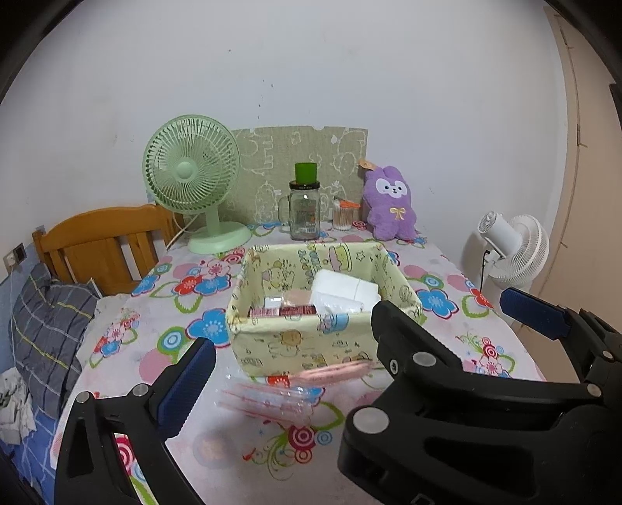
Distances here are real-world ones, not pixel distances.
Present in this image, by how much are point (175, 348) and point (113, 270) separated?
2.330 feet

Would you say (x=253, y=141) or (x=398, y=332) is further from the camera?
(x=253, y=141)

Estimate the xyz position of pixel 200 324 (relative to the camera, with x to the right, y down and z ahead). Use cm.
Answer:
(-17.5, 8.1, 33.2)

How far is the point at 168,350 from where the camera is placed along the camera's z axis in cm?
28.3

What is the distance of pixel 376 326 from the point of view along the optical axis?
0.332ft

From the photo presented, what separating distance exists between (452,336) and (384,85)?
2.156ft

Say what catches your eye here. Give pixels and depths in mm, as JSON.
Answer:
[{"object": "pale yellow fabric storage basket", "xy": [311, 342], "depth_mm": 223}, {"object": "flowered tablecloth", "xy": [439, 303], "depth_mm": 375}, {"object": "mint-green desk fan", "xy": [193, 171], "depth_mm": 390}, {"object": "purple plush rabbit", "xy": [391, 204], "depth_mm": 571}]

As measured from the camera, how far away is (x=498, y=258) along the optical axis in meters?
0.645

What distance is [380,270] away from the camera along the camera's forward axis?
0.330m

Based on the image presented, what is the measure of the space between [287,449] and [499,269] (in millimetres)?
813

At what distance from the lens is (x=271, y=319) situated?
0.208 meters

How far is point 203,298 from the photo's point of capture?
387 millimetres

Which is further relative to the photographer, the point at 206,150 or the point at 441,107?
the point at 441,107

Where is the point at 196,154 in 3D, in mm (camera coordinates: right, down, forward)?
(-223, -223, 377)

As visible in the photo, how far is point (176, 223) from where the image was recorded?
62.0 cm

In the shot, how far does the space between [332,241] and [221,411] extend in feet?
1.475

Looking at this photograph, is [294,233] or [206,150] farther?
[294,233]

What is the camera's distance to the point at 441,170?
0.647 meters
